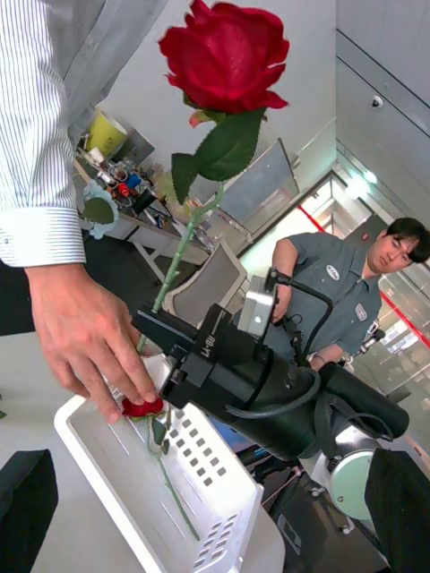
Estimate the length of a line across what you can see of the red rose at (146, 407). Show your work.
Actual span ≈ 8.0 cm
Opposite edges: (124, 408), (162, 407)
Span in pixels = √((162 − 124)² + (408 − 407)²) = 38 px
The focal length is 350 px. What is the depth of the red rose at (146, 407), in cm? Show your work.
Distance = focal length × actual span / span in pixels = 350 × 8.0 / 38 = 73.7 cm
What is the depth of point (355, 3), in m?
2.63
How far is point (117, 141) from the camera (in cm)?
215.8
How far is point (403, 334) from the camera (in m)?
4.99
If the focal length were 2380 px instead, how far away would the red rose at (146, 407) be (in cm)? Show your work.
Distance = focal length × actual span / span in pixels = 2380 × 8.0 / 38 = 501.1 cm
